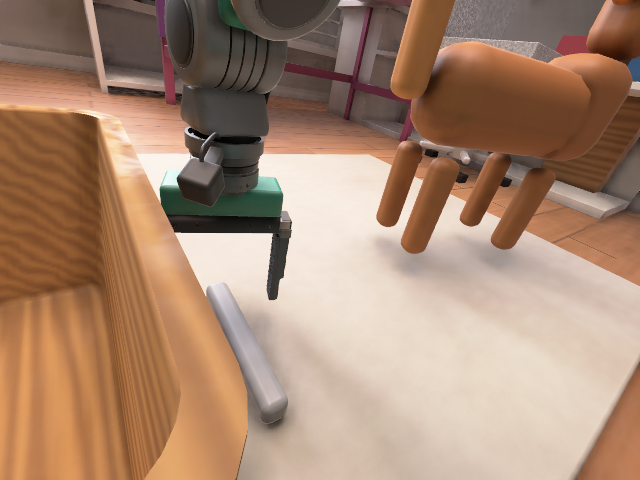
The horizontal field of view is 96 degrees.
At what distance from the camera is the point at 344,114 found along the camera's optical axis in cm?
225.3

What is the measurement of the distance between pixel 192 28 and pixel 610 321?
0.783 meters

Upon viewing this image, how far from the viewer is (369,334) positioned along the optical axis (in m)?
0.413

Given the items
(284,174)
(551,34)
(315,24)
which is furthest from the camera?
(551,34)

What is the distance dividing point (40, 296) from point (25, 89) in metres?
1.523

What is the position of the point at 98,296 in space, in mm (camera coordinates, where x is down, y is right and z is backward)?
(73, -285, -374)

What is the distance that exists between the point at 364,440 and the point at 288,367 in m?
0.110

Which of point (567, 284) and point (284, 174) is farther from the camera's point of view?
point (284, 174)

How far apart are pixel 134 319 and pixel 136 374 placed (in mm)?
34

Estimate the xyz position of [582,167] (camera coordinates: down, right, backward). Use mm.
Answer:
(-352, 1273, -1408)

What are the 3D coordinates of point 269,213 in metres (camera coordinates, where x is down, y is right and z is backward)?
(-0.027, -0.051, -0.296)

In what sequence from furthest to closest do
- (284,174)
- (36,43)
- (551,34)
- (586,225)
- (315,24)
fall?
(36,43), (551,34), (586,225), (284,174), (315,24)

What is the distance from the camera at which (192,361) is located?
0.316 feet

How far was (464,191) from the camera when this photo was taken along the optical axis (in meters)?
1.165

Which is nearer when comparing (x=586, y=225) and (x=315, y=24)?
(x=315, y=24)

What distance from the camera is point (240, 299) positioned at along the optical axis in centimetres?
42.5

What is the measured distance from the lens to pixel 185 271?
13.2cm

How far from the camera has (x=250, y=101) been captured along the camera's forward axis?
249mm

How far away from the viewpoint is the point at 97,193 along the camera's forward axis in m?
0.342

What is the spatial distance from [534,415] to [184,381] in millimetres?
432

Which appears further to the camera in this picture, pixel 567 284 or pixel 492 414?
pixel 567 284

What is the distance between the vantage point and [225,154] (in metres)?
0.243

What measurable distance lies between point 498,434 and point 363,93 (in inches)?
85.74
